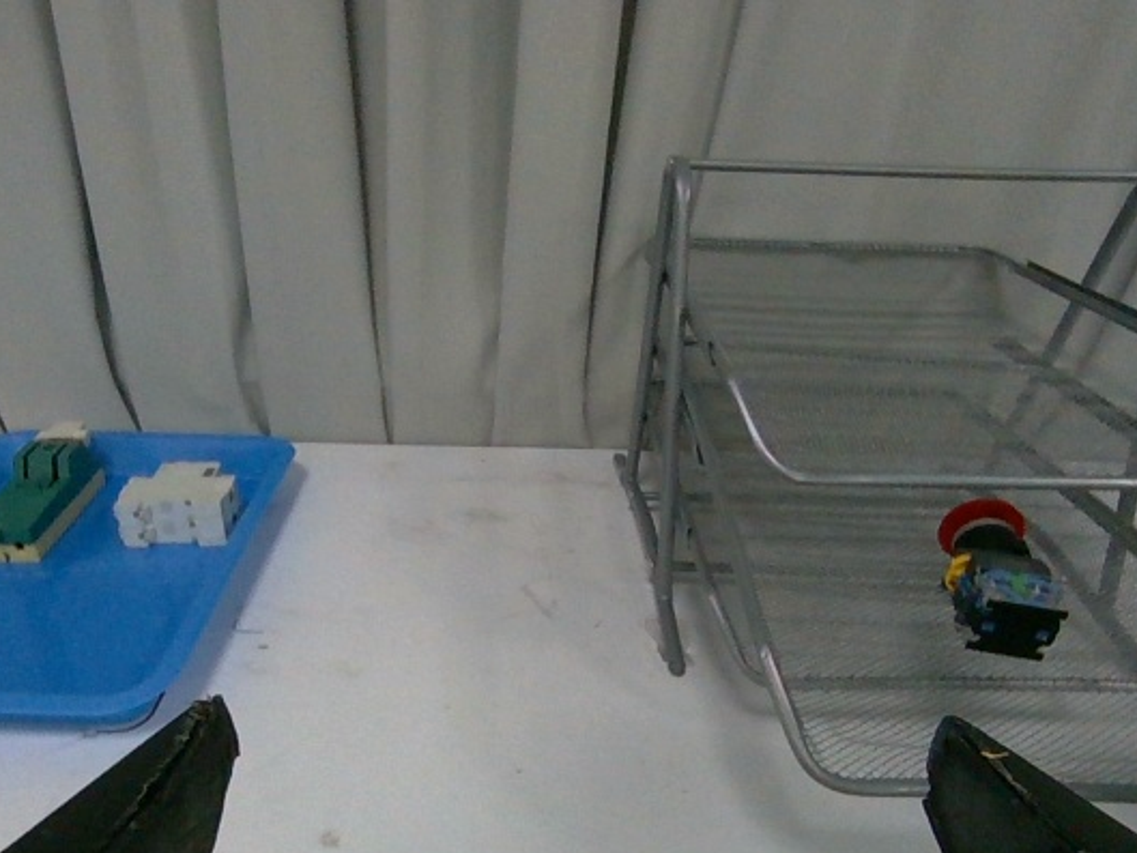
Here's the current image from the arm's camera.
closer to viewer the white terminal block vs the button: button
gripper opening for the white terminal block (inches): 3.2
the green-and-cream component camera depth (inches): 23.8
